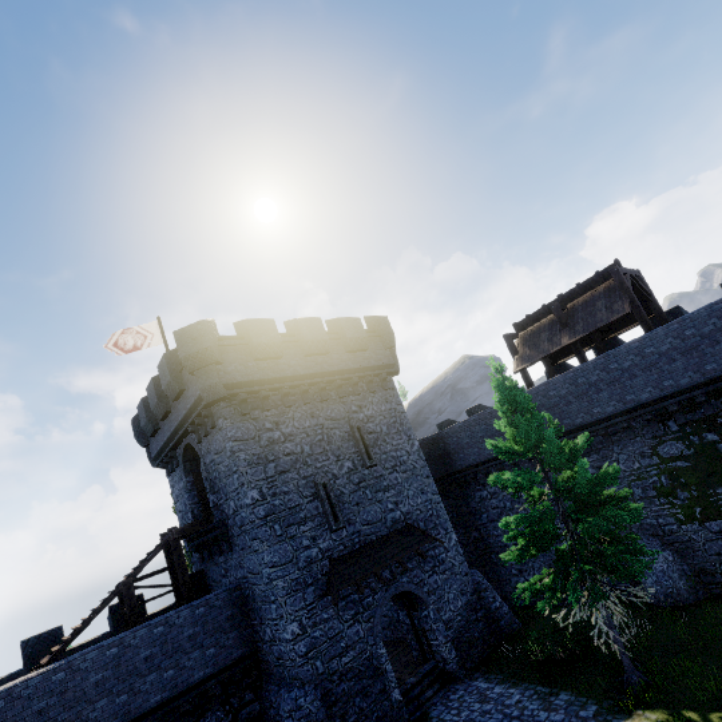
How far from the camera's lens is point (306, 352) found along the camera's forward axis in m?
19.8

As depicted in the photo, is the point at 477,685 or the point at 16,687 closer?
the point at 16,687

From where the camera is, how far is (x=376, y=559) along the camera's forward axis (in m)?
17.3

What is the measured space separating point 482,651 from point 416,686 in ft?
11.5

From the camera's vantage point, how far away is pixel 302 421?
18903 millimetres

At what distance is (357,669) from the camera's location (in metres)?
15.2

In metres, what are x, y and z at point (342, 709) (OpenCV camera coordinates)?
(-0.66, 12.18, 14.16)

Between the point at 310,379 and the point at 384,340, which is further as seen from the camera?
the point at 384,340

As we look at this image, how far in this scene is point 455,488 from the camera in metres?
25.9

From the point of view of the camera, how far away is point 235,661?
15835mm

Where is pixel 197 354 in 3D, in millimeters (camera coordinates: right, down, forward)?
(-6474, -170, 16964)

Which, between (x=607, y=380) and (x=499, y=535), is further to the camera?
(x=499, y=535)

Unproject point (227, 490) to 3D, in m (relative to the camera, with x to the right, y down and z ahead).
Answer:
(-5.47, 5.33, 17.25)

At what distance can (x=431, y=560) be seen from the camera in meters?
19.3

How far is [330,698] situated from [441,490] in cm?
1338

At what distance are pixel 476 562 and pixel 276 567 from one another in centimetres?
1425

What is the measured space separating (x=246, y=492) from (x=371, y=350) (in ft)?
32.4

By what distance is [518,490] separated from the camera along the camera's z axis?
551 inches

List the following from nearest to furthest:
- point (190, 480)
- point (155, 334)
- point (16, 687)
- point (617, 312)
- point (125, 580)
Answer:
1. point (16, 687)
2. point (125, 580)
3. point (617, 312)
4. point (190, 480)
5. point (155, 334)

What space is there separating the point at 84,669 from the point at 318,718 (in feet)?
25.8

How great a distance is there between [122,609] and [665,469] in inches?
908

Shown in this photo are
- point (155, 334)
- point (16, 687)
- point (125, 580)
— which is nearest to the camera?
point (16, 687)

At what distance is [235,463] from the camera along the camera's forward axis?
54.4 ft
